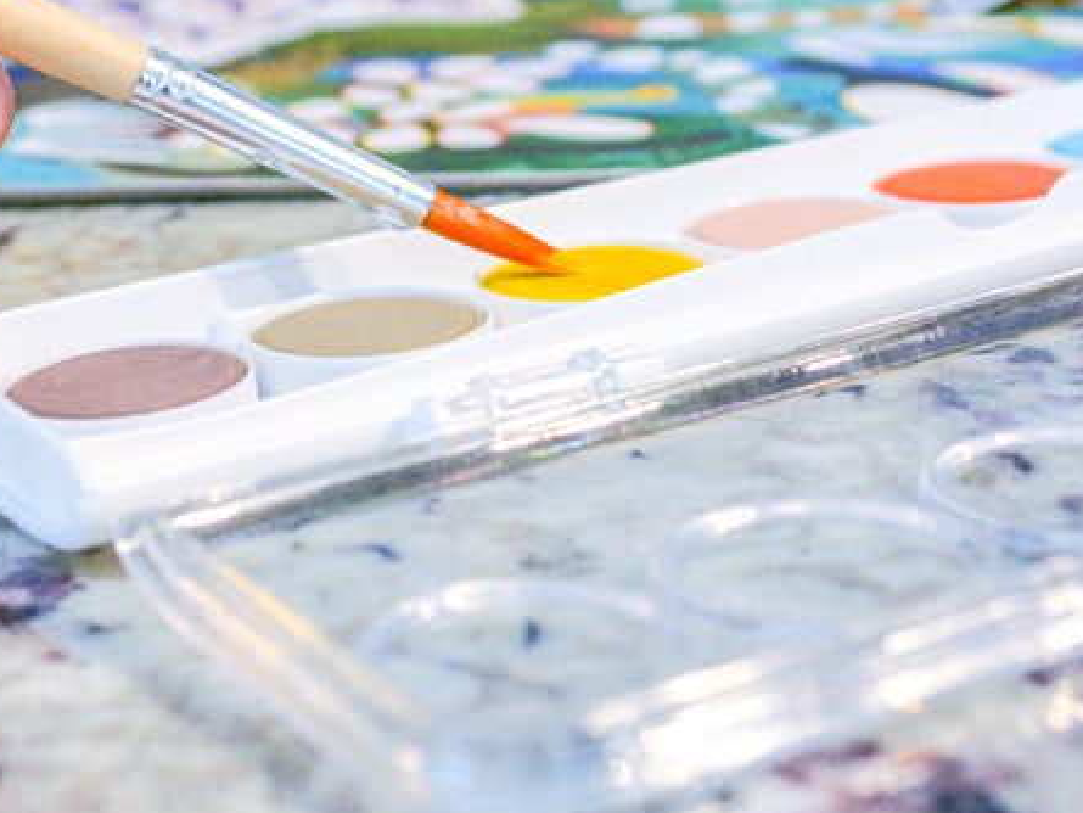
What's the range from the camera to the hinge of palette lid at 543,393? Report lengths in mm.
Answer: 277 mm.
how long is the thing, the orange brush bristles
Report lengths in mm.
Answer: 14 mm.
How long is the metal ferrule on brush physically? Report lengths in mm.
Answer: 29 mm.
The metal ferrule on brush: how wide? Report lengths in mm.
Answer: 5 mm.
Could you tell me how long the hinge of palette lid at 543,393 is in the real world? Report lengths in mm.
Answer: 18 mm.
